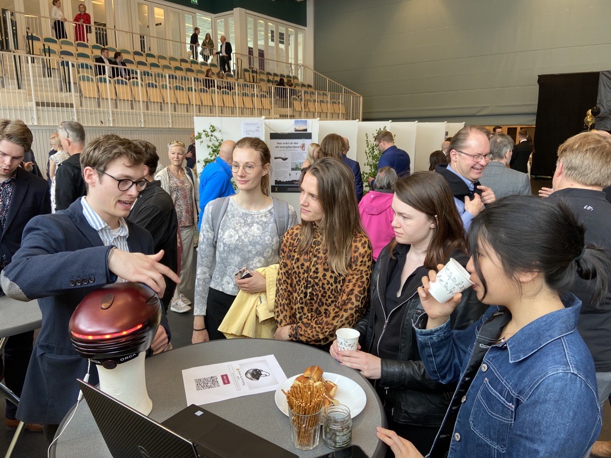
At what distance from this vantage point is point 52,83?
27.2 ft

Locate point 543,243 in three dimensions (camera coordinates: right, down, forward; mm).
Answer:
(546, 32, 943)

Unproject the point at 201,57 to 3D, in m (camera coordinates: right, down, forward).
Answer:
(-3.70, -6.10, 14.61)

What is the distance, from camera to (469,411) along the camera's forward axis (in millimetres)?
1073

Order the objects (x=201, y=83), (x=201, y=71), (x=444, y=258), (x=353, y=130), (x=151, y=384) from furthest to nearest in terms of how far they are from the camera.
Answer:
(x=201, y=71), (x=201, y=83), (x=353, y=130), (x=444, y=258), (x=151, y=384)

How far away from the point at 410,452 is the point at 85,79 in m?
9.77

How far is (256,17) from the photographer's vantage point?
50.4 ft

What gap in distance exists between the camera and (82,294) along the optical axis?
4.43 feet

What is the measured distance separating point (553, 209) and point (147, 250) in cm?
145

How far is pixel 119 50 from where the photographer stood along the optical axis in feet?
38.7

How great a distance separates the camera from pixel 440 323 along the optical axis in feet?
4.30

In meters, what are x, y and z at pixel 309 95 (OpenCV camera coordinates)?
(0.14, -4.67, 14.33)

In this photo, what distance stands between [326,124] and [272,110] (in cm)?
574

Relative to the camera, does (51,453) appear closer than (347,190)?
Yes

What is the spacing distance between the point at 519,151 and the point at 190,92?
7957 mm

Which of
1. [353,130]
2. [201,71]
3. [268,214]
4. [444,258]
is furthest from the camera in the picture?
[201,71]

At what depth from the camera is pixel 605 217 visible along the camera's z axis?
181 cm

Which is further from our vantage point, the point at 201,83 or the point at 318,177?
the point at 201,83

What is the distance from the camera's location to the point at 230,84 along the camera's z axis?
11.8 meters

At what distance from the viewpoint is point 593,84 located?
11.2 metres

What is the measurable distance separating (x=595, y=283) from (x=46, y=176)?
8.48 m

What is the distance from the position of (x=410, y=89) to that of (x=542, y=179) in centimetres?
538

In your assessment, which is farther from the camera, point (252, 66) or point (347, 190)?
point (252, 66)
